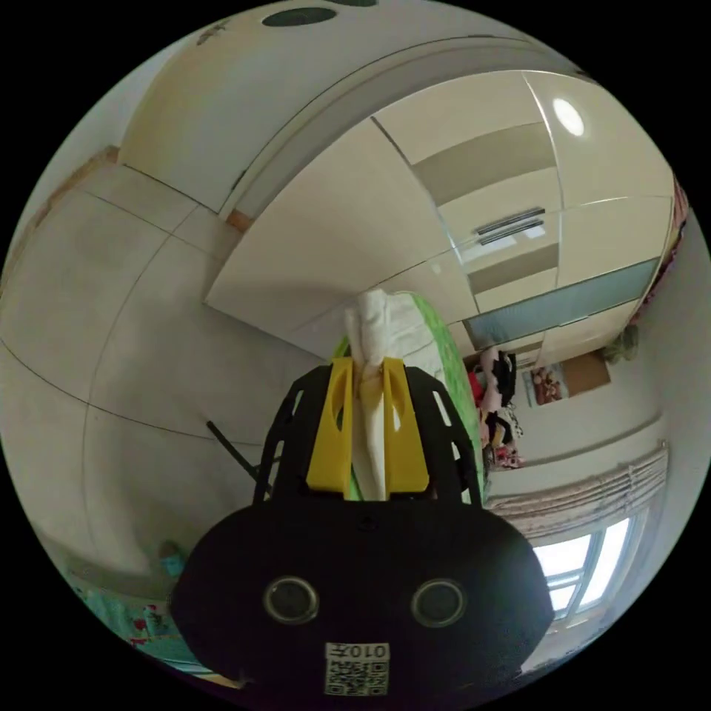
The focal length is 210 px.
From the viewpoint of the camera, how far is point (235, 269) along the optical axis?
0.65 metres

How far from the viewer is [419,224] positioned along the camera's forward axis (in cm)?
53.3

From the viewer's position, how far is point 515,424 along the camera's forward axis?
1.64 m

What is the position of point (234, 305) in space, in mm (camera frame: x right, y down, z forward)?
(-573, -264, 844)

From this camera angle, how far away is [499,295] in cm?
82.1

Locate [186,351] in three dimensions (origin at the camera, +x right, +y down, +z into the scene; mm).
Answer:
(-764, -50, 738)

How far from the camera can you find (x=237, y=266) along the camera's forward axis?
638mm

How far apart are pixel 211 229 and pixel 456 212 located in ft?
4.12

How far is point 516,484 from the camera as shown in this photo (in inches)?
64.18

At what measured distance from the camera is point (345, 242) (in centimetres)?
59.7

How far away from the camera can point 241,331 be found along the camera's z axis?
3.262 feet

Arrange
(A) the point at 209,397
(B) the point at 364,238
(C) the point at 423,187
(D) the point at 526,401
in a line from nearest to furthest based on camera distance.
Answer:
(C) the point at 423,187 → (B) the point at 364,238 → (A) the point at 209,397 → (D) the point at 526,401

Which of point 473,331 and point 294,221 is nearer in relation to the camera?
point 294,221

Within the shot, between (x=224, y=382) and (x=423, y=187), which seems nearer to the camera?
(x=423, y=187)

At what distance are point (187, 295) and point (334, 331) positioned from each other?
788 millimetres

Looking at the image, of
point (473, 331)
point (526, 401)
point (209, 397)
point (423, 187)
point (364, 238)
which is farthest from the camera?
point (526, 401)

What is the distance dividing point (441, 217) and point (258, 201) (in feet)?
3.32

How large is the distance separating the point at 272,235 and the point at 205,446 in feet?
2.87

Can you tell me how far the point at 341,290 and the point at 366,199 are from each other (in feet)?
1.28

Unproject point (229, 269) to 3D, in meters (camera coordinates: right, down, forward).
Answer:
(-0.479, -0.346, 0.640)

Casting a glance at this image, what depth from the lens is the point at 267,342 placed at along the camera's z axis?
111.7 cm

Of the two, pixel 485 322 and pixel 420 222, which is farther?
pixel 485 322

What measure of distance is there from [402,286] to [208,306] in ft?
3.01
